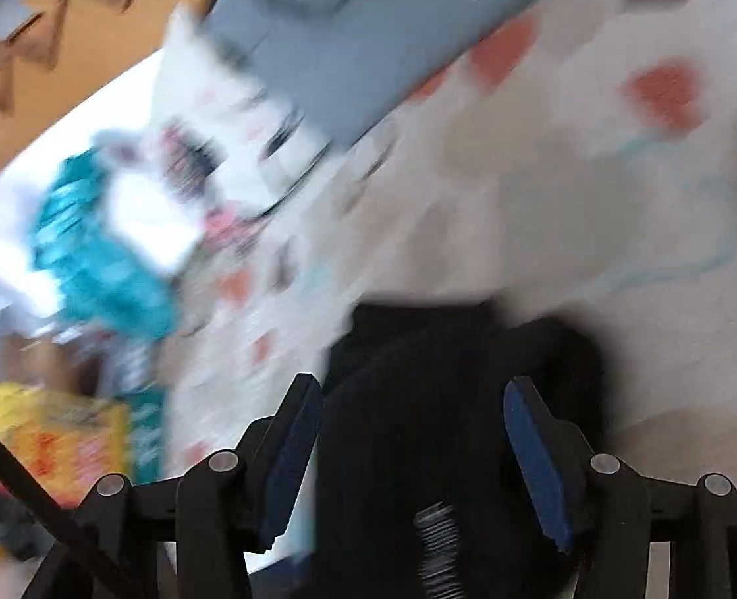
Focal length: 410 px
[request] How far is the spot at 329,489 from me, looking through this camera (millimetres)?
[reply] 249
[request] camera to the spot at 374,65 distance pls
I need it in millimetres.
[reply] 408
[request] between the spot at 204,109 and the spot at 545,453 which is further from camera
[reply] spot at 204,109
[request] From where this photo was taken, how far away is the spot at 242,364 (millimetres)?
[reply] 614
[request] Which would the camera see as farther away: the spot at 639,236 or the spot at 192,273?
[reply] spot at 192,273
